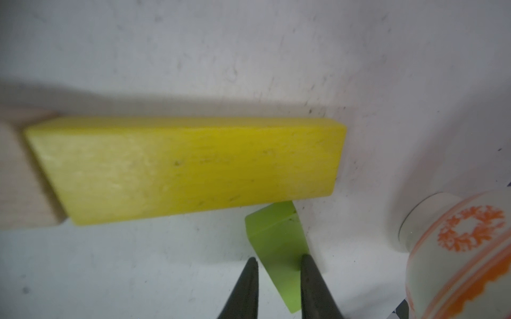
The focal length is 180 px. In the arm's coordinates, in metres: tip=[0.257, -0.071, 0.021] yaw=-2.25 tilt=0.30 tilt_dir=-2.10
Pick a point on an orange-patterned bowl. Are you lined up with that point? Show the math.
Orange-patterned bowl: at (455, 249)
Where the gripper would land: (275, 268)
Error right in the picture ≈ 0.081 m
Error up in the picture ≈ 0.017 m
Picture right, in the arm's axes = (cos(yaw), sin(yaw)) = (cos(-2.25), sin(-2.25)) = (-0.628, -0.778)
Picture up, in the arm's axes = (-sin(yaw), cos(yaw)) = (0.778, -0.628)
Move = error right × picture right + error up × picture up = 0.081 × (-0.628, -0.778) + 0.017 × (0.778, -0.628) = (-0.038, -0.074) m
Target = tip + move = (0.257, -0.071) + (-0.038, -0.074) = (0.219, -0.145) m
Length of the move = √((-0.038)² + (-0.074)²) = 0.083 m
Lined up (within 0.02 m)? 0.083 ≥ 0.02, so no
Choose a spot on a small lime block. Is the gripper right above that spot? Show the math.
Small lime block: at (273, 229)
Where the gripper would land: (275, 268)
Error right in the picture ≈ -0.003 m
Error up in the picture ≈ 0.030 m
Picture right, in the arm's axes = (cos(yaw), sin(yaw)) = (cos(-2.25), sin(-2.25)) = (-0.628, -0.778)
Picture up, in the arm's axes = (-sin(yaw), cos(yaw)) = (0.778, -0.628)
Move = error right × picture right + error up × picture up = -0.003 × (-0.628, -0.778) + 0.030 × (0.778, -0.628) = (0.025, -0.017) m
Target = tip + move = (0.257, -0.071) + (0.025, -0.017) = (0.282, -0.088) m
Length of the move = √(0.025² + (-0.017)²) = 0.030 m
Lined up (within 0.02 m)? 0.030 ≥ 0.02, so no
